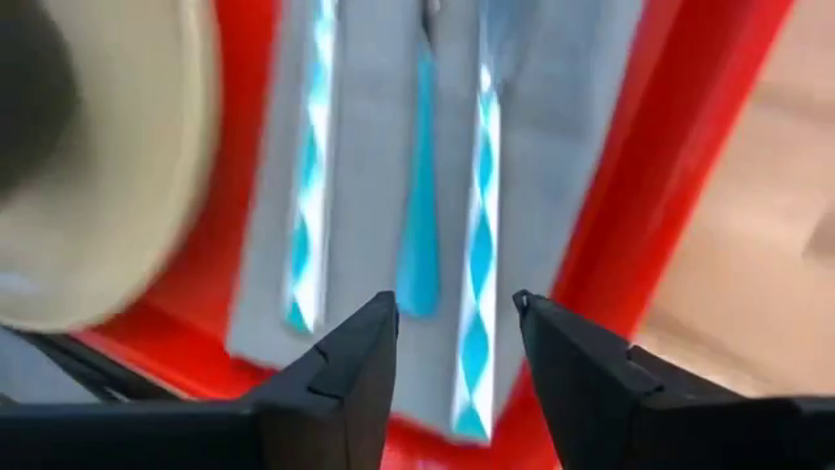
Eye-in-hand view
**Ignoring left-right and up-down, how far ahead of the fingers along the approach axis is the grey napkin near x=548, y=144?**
Roughly 4.7 cm ahead of the tips.

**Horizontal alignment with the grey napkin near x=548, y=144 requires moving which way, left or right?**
Right for the grey napkin near x=548, y=144.

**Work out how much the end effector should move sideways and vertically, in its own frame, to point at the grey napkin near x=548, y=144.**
Shift 3.1 cm right and 3.5 cm up.

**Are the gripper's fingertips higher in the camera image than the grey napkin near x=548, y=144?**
No.

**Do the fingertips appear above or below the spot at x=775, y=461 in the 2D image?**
In the 2D image, the fingertips are above the spot at x=775, y=461.

